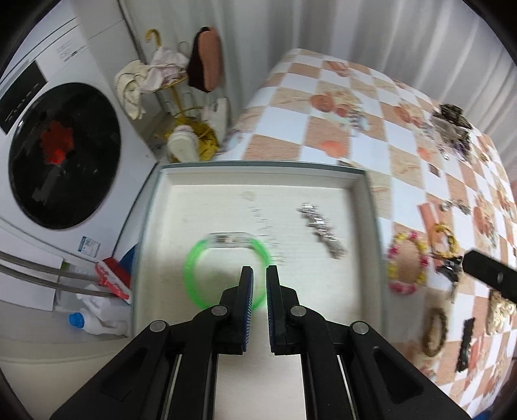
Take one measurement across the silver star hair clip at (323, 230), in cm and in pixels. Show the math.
True size: about 6.6 cm
Opposite edges: (302, 203), (343, 255)
Size in pixels = sqrt((343 - 302)^2 + (255 - 203)^2) = 66 px
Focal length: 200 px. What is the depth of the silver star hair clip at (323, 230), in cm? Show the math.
Distance = focal length * true size / size in pixels = 200 * 6.6 / 66 = 20.0 cm
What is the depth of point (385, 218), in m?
0.196
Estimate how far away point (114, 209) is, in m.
0.697
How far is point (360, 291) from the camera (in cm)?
16.4
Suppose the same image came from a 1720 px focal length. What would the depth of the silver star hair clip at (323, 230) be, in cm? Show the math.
Distance = focal length * true size / size in pixels = 1720 * 6.6 / 66 = 172.0 cm
